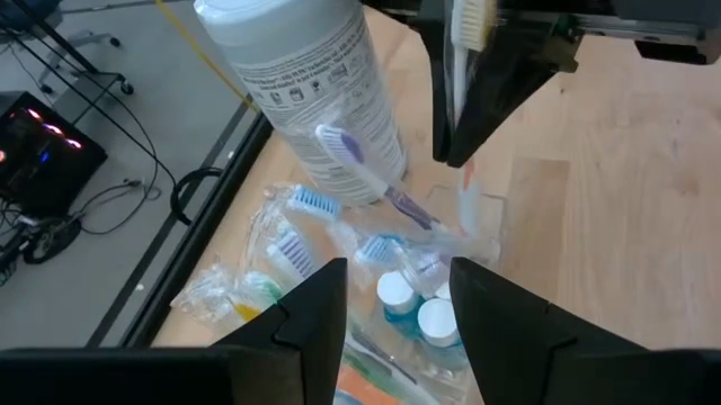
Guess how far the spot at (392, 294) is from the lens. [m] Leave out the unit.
0.206
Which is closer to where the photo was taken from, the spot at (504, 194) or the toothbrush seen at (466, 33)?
toothbrush seen at (466, 33)
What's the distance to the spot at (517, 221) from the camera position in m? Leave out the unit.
0.307
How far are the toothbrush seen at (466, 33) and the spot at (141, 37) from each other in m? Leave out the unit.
3.456
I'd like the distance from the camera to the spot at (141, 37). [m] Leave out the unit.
2.836
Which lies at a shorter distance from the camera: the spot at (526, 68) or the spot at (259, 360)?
spot at (259, 360)
